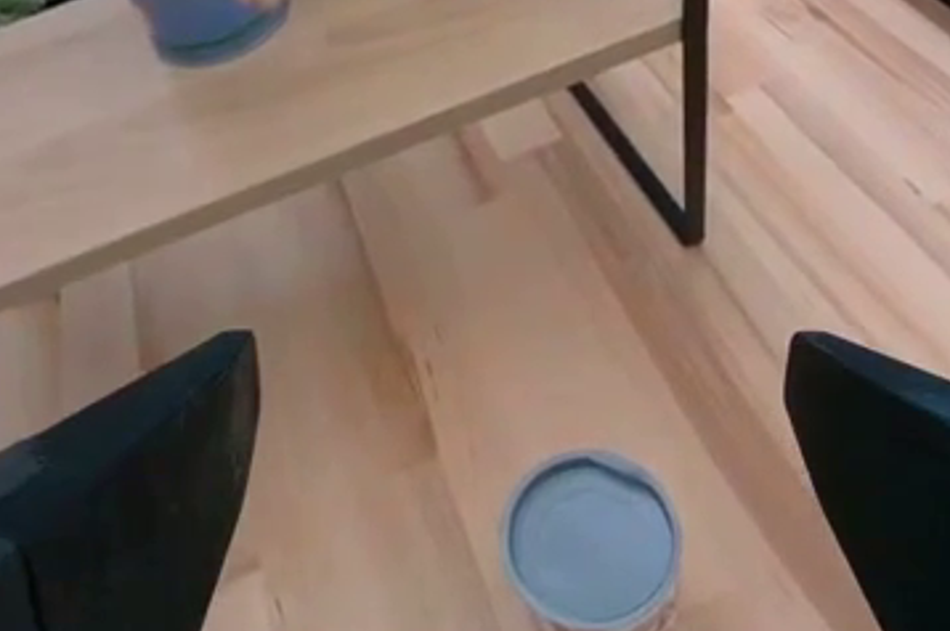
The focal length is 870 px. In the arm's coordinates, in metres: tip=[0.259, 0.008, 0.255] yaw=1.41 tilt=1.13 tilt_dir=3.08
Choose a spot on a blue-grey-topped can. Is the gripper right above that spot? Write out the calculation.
Blue-grey-topped can: pixel (587, 518)
Where the gripper would land: below the picture
Offset right in the picture ≈ -0.009 m
Offset up in the picture ≈ 0.075 m
Picture right, in the arm's axes = (cos(yaw), sin(yaw)) = (cos(1.41), sin(1.41)) = (0.160, 0.987)
Picture up, in the arm's axes = (-sin(yaw), cos(yaw)) = (-0.987, 0.160)
Move = offset right × picture right + offset up × picture up = -0.009 × (0.160, 0.987) + 0.075 × (-0.987, 0.160) = (-0.075, 0.003) m
Goal = tip + move = (0.259, 0.008) + (-0.075, 0.003) = (0.184, 0.011) m
Length of the move = √((-0.075)² + 0.003²) = 0.075 m
Lined up (within 0.02 m)? 0.075 ≥ 0.02, so no
